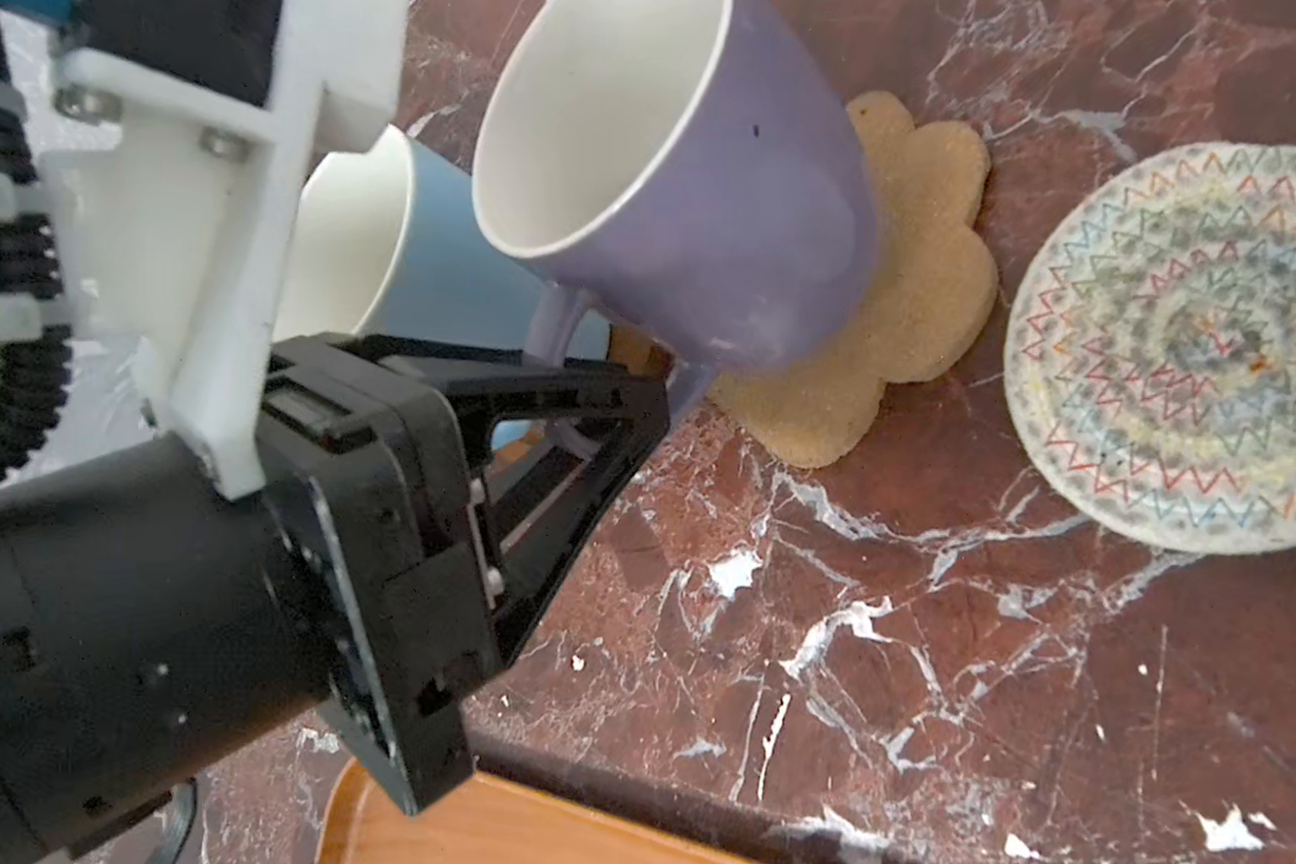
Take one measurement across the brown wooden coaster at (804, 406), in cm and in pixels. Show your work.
Actual span ≈ 11.9 cm
Edge pixels: (795, 466), (960, 124)
Apparent span = √((960 - 795)² + (466 - 124)²) = 380 px
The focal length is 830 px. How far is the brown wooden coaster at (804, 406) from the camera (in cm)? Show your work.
Distance = focal length × actual span / apparent span = 830 × 11.9 / 380 = 26.0 cm
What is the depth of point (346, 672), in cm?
14.7
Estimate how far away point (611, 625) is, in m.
0.32
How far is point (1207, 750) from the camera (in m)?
0.20
